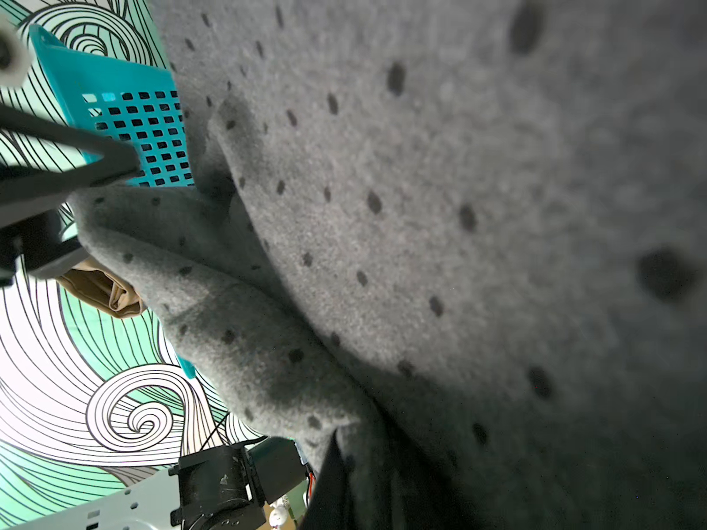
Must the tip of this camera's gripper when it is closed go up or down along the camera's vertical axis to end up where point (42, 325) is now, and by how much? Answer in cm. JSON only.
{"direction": "down", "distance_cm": 4.5}

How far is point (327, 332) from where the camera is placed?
0.096 metres

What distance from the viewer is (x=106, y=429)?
604mm

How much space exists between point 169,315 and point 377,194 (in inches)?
3.62

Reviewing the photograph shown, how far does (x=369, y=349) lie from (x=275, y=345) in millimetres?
33

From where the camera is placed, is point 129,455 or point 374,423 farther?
point 129,455

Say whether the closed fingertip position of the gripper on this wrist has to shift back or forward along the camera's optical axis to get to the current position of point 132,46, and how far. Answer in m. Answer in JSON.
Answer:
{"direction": "forward", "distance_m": 0.377}

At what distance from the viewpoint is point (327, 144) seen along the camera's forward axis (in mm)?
65

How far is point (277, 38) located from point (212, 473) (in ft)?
1.409

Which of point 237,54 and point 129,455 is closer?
point 237,54

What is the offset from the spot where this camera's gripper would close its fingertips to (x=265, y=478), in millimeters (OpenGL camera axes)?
(-106, -184, -257)

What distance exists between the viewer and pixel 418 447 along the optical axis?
0.259ft

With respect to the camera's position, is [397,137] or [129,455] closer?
[397,137]

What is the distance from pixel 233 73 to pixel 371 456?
0.337ft

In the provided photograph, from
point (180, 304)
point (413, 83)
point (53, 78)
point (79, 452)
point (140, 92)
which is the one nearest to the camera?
point (413, 83)

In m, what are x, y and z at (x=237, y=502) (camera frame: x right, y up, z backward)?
(-0.129, -0.248, -0.338)

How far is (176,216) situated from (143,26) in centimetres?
54.2

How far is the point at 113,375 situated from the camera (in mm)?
586

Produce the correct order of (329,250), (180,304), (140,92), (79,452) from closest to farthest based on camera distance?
1. (329,250)
2. (180,304)
3. (140,92)
4. (79,452)

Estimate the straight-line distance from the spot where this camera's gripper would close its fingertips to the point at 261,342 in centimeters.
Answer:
4.3

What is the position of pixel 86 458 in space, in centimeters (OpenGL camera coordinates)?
(-51.8, -35.1, -59.9)

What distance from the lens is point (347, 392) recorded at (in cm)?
8.7

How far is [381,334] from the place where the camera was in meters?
0.077

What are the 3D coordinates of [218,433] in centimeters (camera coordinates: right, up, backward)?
(-32.0, -37.5, -72.0)

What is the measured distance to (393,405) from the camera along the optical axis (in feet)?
0.267

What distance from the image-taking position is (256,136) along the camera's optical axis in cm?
8.7

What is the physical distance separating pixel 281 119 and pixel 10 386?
74.2 cm
